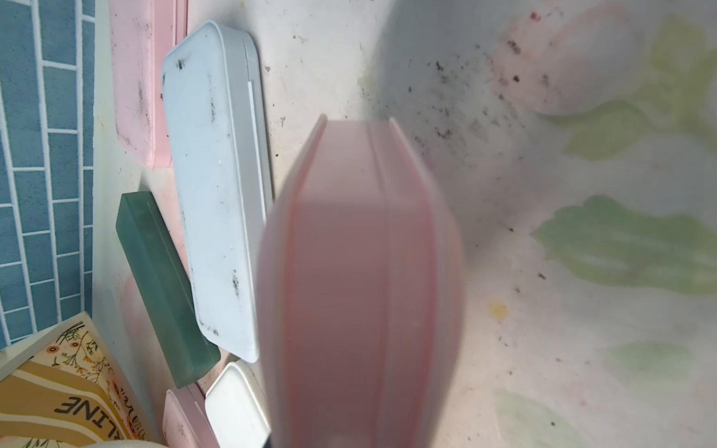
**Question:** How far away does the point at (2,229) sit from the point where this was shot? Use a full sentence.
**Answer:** From the viewpoint of this photo, the point at (2,229) is 18.3 in away.

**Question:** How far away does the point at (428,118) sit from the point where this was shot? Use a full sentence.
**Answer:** From the viewpoint of this photo, the point at (428,118) is 5.6 in away.

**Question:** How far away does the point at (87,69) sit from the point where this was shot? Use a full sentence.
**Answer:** From the viewpoint of this photo, the point at (87,69) is 16.5 in away.

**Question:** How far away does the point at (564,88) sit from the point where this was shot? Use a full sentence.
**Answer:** From the viewpoint of this photo, the point at (564,88) is 4.4 in away.

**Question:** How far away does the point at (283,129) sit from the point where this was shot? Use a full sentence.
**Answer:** From the viewpoint of this photo, the point at (283,129) is 7.7 in away.

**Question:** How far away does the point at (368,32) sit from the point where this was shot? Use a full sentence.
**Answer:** From the viewpoint of this photo, the point at (368,32) is 6.0 in away.

